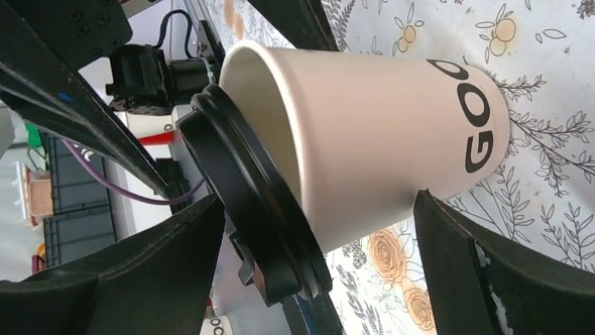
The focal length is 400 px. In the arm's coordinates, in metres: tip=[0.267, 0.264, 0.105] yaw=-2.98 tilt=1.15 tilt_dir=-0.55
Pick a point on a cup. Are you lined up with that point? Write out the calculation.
Cup: pixel (361, 131)
Spot straight below the gripper: (481, 169)
Error right in the image ≈ 0.022 m (measured parallel to the ground, though from here the point appears left of the landing spot)
Error up in the image ≈ 0.030 m
Image right, in the arm's axes = (cos(yaw), sin(yaw)) = (cos(-2.98), sin(-2.98)) = (-0.987, -0.161)
Image up, in the arm's axes = (-sin(yaw), cos(yaw)) = (0.161, -0.987)
Move = error right · image right + error up · image up = 0.022 · (-0.987, -0.161) + 0.030 · (0.161, -0.987) = (-0.017, -0.033) m
Target = tip + move = (0.267, 0.264) + (-0.017, -0.033) = (0.250, 0.231) m
Distance to move = √((-0.017)² + (-0.033)²) = 0.037 m
Lined up (within 0.02 m)? 0.037 ≥ 0.02, so no
